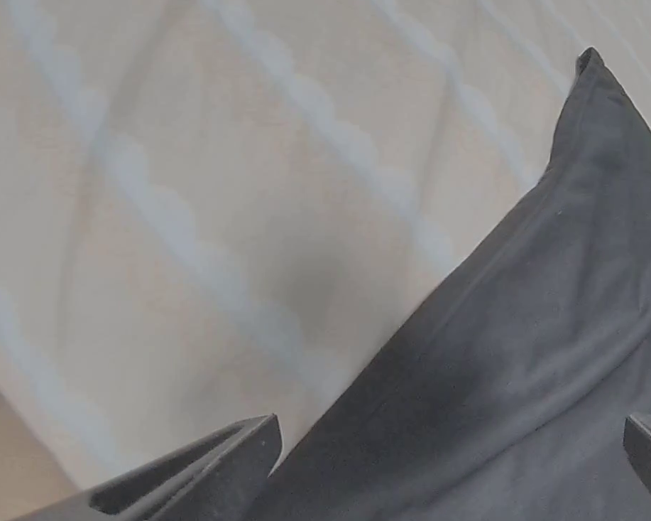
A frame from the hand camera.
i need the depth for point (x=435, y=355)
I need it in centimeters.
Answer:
15.2 centimeters
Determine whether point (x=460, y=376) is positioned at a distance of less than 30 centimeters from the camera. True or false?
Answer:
true
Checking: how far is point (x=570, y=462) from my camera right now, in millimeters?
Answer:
156 millimeters
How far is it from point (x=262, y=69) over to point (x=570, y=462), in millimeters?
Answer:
252 millimeters
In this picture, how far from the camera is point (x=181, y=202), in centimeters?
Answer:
14.4 centimeters
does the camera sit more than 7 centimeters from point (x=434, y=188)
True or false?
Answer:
true
